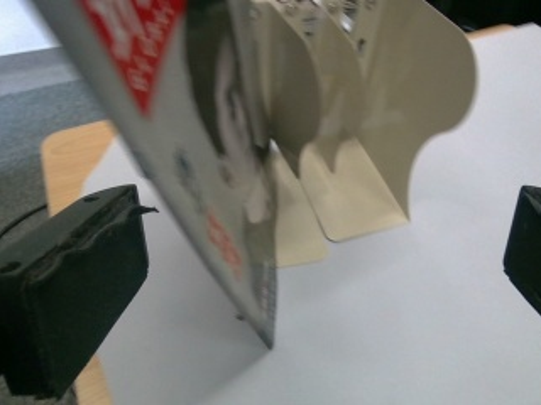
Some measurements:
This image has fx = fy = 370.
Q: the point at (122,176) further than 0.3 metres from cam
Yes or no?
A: yes
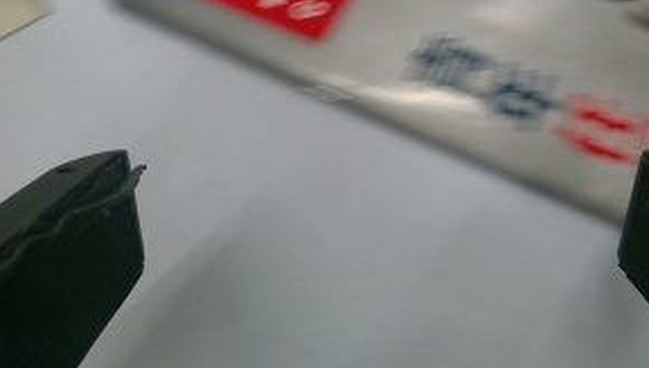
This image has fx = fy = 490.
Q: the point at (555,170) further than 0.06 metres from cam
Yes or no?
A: yes
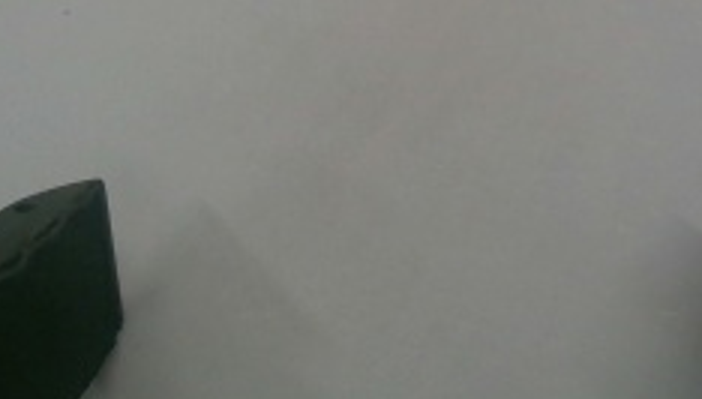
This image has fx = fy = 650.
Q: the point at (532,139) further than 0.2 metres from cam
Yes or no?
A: no
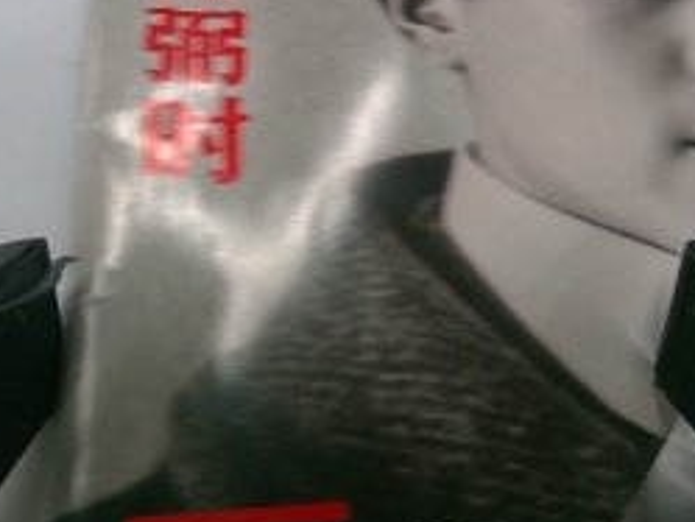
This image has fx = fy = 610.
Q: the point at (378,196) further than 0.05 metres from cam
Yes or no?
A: yes
